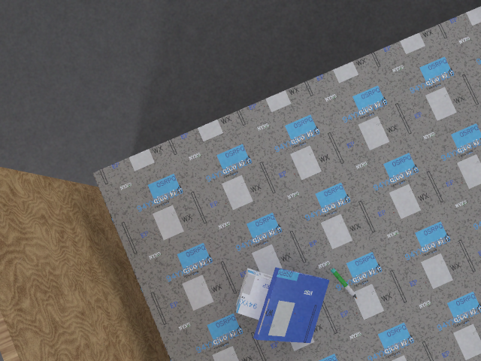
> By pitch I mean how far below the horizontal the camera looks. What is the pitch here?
about 86 degrees
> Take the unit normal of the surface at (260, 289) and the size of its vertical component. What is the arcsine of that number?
about 90 degrees
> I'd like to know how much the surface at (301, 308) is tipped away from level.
about 45 degrees
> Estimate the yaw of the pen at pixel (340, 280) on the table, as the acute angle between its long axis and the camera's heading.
about 42 degrees
